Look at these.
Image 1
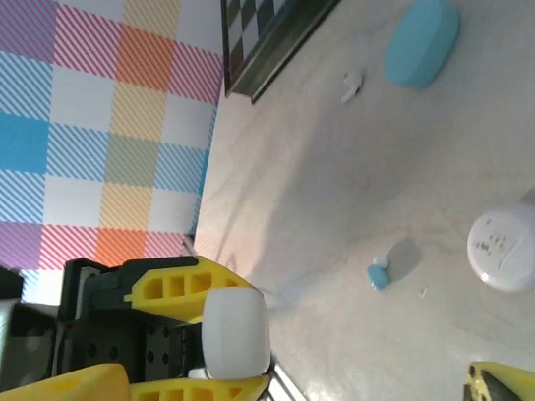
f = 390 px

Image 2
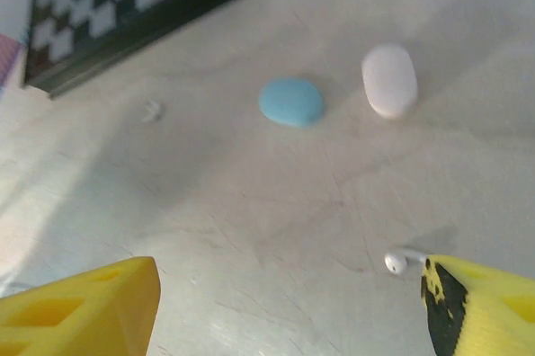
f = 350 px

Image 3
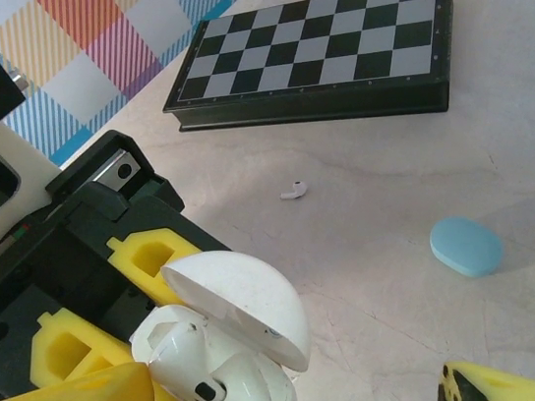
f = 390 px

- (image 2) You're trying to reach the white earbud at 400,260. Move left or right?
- right
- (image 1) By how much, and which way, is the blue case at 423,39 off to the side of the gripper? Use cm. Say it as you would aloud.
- nine centimetres to the right
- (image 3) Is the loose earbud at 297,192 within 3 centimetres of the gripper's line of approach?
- no
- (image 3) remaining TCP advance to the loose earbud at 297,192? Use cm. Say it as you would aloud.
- thirty-four centimetres
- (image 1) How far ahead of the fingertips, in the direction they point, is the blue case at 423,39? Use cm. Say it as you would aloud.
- twenty-three centimetres
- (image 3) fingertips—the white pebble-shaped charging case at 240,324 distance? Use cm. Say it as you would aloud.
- two centimetres
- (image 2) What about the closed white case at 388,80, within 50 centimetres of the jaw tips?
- yes
